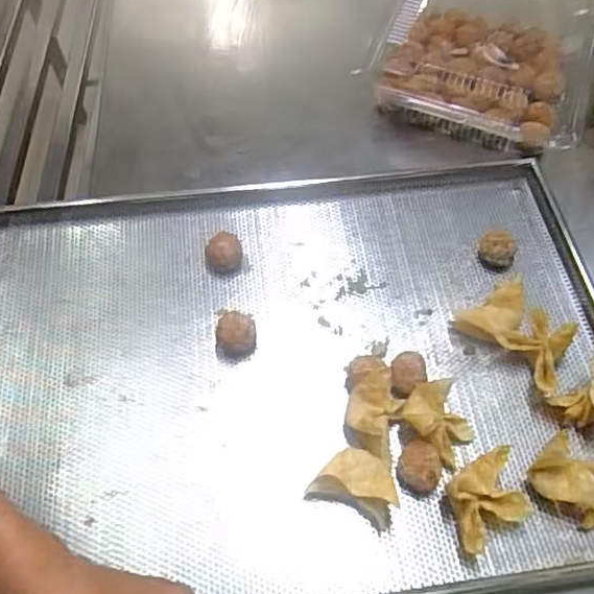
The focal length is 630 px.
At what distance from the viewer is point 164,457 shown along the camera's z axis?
1.907 feet

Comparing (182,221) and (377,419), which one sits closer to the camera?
(377,419)

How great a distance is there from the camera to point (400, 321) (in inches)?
25.42

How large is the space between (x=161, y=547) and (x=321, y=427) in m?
0.16

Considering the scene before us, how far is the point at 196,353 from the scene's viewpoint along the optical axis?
2.062 feet

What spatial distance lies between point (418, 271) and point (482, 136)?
213mm

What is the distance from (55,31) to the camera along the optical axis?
155.1 cm

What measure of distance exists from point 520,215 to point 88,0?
115.2 centimetres

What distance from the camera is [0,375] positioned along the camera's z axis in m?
0.61

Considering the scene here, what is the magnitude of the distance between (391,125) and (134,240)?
0.35m

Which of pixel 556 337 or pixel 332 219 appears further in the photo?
pixel 332 219

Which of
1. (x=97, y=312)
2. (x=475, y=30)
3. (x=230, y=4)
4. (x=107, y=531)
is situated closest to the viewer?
(x=107, y=531)

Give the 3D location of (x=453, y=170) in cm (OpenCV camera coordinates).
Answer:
(17.8, -14.5, 70.6)

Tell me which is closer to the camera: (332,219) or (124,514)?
(124,514)

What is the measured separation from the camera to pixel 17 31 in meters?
1.54

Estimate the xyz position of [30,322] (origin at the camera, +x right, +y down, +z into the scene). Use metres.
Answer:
(-0.264, 0.022, 0.642)

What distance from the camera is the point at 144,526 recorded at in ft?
1.82

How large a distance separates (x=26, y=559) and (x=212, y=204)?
0.40m

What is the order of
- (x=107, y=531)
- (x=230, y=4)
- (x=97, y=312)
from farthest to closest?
(x=230, y=4)
(x=97, y=312)
(x=107, y=531)

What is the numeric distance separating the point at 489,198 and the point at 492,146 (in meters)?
0.10

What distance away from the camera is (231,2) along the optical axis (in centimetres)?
90.2

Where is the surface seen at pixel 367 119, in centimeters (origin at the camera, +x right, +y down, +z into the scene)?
(9.0, -22.5, 77.8)

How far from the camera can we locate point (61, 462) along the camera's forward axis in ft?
1.89
